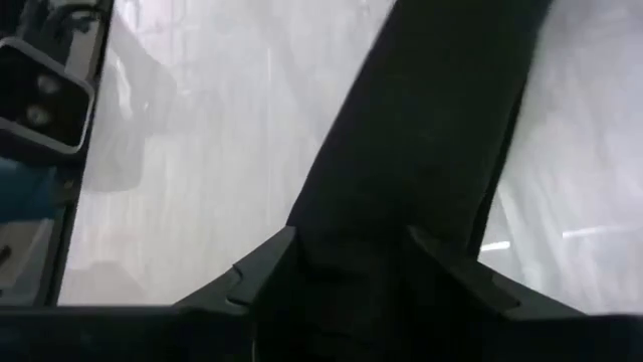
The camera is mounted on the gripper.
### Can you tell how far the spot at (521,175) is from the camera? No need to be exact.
11 centimetres

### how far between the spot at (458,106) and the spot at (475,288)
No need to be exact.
8 centimetres

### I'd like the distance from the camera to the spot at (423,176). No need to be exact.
12 centimetres

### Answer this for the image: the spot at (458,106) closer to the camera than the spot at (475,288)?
No

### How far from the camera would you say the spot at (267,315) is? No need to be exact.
7 centimetres

